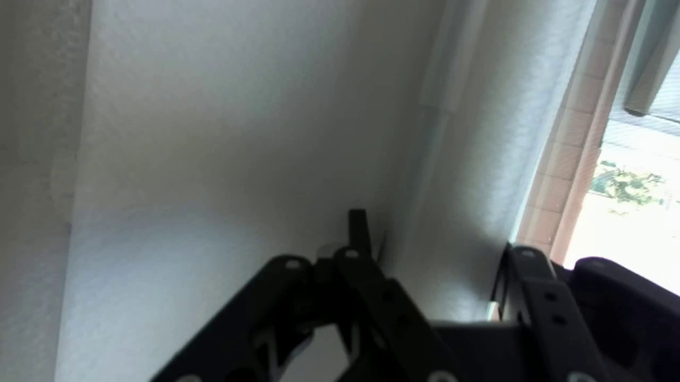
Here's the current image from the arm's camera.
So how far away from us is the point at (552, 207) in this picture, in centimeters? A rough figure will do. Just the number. 227
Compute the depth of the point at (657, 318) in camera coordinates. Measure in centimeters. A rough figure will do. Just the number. 10
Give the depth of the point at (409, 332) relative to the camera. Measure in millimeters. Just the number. 83
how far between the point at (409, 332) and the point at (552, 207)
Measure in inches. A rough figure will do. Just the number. 98
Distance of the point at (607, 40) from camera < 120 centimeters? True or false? False
